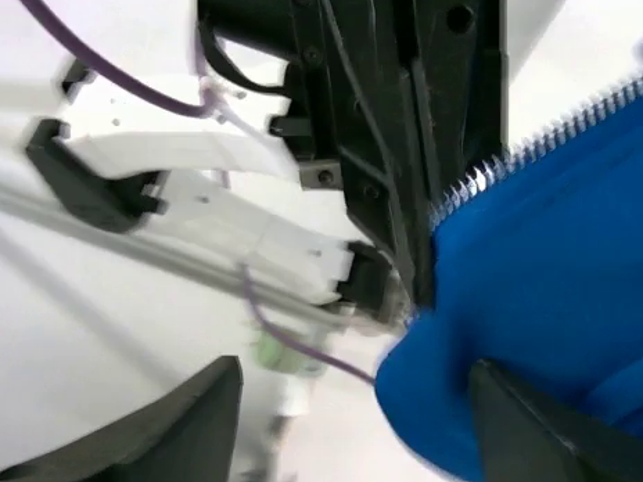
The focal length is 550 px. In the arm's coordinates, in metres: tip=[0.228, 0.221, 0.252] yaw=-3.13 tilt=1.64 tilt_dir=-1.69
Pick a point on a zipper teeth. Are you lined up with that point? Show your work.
Zipper teeth: at (467, 187)
Where the gripper would land if lowered straight down: (382, 376)
Error right in the picture ≈ 0.057 m
Error up in the picture ≈ 0.008 m
Picture right, in the arm's axes = (cos(yaw), sin(yaw)) = (cos(-3.13), sin(-3.13)) = (-1.000, -0.012)
Picture up, in the arm's axes = (-sin(yaw), cos(yaw)) = (0.012, -1.000)
Move = error right · picture right + error up · picture up = 0.057 · (-1.000, -0.012) + 0.008 · (0.012, -1.000) = (-0.057, -0.009) m
Goal = tip + move = (0.228, 0.221) + (-0.057, -0.009) = (0.171, 0.212) m
Length of the move = √((-0.057)² + (-0.009)²) = 0.058 m
Lined up (within 0.02 m)? 0.058 ≥ 0.02, so no
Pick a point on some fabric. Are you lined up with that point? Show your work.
Fabric: at (624, 273)
Where the gripper would land if lowered straight down: (382, 376)
Error right in the picture ≈ 0.063 m
Error up in the picture ≈ -0.010 m, after correcting for the viewing angle (in raw pixels, the point is above the landing spot)
Picture right, in the arm's axes = (cos(yaw), sin(yaw)) = (cos(-3.13), sin(-3.13)) = (-1.000, -0.012)
Picture up, in the arm's axes = (-sin(yaw), cos(yaw)) = (0.012, -1.000)
Move = error right · picture right + error up · picture up = 0.063 · (-1.000, -0.012) + (-0.010) · (0.012, -1.000) = (-0.063, 0.009) m
Goal = tip + move = (0.228, 0.221) + (-0.063, 0.009) = (0.165, 0.230) m
Length of the move = √((-0.063)² + 0.009²) = 0.064 m
Lined up (within 0.02 m)? 0.064 ≥ 0.02, so no
